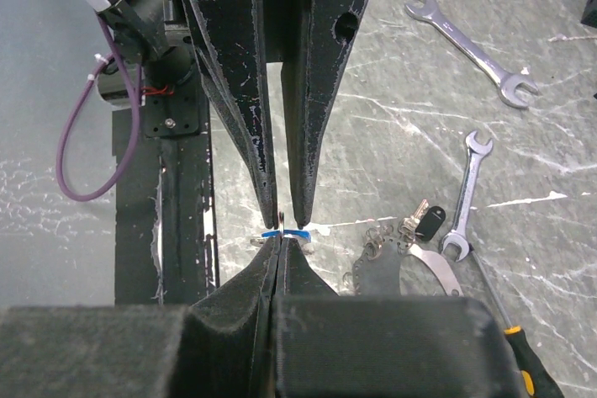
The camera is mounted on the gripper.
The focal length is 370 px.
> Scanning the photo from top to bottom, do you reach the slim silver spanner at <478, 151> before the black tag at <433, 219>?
yes
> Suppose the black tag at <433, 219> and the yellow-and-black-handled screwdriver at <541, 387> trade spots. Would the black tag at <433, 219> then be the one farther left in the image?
no
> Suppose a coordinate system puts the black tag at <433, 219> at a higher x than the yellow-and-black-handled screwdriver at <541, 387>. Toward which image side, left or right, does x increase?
left
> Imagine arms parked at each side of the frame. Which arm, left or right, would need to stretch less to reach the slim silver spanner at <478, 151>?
right
